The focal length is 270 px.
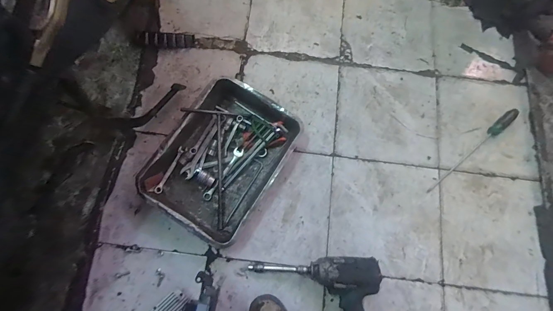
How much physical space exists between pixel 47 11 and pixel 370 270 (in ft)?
2.444

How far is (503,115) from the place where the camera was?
80.5 centimetres

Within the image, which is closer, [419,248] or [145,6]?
[419,248]

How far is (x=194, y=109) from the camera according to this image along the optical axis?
0.722 meters

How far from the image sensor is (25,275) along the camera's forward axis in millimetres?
623

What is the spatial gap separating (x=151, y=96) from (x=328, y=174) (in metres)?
0.561

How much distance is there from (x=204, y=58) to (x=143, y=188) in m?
0.420

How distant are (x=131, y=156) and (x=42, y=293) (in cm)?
36.8

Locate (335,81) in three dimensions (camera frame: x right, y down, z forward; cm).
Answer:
(18.1, -22.5, 83.5)

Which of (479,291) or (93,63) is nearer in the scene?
(479,291)

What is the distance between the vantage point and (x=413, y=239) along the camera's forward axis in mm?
722

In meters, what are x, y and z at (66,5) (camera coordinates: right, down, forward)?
(-0.302, -0.217, 0.393)

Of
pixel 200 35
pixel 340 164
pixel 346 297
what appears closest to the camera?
pixel 346 297

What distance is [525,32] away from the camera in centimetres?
88.9

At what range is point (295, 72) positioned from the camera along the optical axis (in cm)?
83.7

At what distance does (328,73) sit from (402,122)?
0.263m

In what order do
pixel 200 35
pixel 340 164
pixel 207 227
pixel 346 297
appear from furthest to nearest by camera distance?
pixel 200 35
pixel 340 164
pixel 207 227
pixel 346 297

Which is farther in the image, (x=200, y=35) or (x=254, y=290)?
(x=200, y=35)

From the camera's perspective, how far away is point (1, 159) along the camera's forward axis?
44.7 centimetres

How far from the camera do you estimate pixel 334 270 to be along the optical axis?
0.628 m

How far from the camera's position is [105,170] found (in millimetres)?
724

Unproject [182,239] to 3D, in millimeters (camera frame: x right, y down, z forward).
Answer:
(-242, 215, 701)

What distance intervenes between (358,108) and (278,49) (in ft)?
1.011
